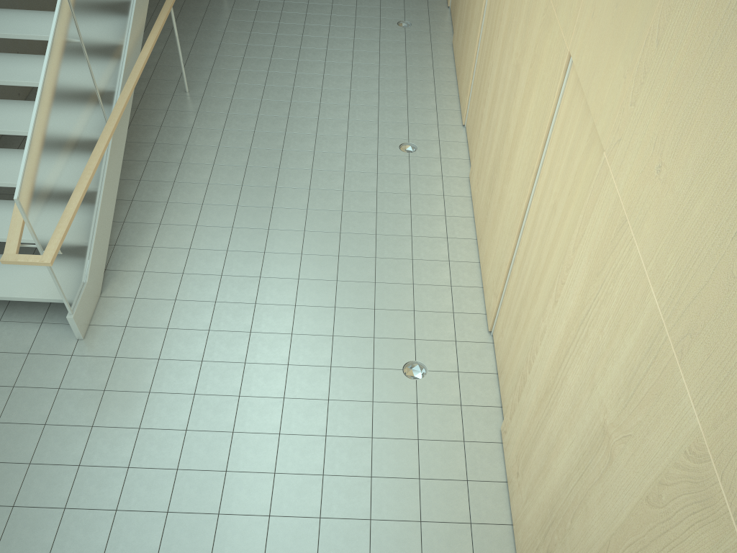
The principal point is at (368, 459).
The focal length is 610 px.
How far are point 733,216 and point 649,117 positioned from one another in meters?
0.79

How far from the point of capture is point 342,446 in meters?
4.22

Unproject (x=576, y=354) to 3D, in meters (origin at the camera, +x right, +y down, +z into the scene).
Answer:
(0.99, -0.50, 2.91)

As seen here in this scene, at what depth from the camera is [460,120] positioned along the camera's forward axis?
21.9 ft

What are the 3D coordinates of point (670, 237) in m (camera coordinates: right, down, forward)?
(1.02, -0.75, 2.06)

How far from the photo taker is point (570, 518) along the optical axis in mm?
2901

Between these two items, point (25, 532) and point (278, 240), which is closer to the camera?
point (25, 532)

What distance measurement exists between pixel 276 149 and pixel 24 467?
4106 mm

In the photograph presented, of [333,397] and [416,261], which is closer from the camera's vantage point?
[333,397]

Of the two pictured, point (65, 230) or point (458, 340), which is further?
point (458, 340)

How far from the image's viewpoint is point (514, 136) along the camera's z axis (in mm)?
4274

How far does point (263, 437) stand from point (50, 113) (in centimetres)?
257

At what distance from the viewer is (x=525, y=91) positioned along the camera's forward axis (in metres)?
4.03

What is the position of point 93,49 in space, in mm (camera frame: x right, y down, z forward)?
(-2109, -3150, 4696)

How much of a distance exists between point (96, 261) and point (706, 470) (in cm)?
467

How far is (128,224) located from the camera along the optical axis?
5457 millimetres

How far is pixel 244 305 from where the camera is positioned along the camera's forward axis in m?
4.95

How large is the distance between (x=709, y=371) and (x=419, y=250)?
4.00m

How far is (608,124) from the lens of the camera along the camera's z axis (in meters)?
2.63

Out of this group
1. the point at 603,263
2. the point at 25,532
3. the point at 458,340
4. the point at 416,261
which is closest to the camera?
the point at 603,263

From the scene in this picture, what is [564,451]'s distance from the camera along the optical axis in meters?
3.02

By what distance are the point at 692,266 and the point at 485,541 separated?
7.44ft

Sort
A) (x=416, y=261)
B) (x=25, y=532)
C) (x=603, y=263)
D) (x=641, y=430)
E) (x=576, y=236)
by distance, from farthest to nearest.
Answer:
(x=416, y=261) > (x=25, y=532) > (x=576, y=236) > (x=603, y=263) > (x=641, y=430)
